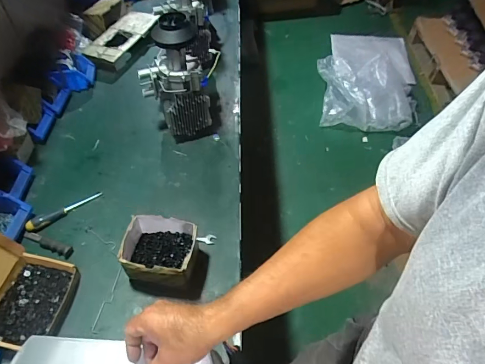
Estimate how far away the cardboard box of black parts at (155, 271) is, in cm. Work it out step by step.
Opposite edges: (119, 249), (198, 249)
True size ≈ 16.8 cm
Apparent size = 198 - 119 = 79 px
Focal length ≈ 350 px
Distance = focal length × true size / apparent size = 350 × 16.8 / 79 = 74.4 cm
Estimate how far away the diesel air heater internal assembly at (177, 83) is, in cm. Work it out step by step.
Opposite edges: (186, 16), (175, 139)
True size ≈ 32.6 cm
Apparent size = √((186 - 175)² + (139 - 16)²) = 123 px
Distance = focal length × true size / apparent size = 350 × 32.6 / 123 = 92.8 cm
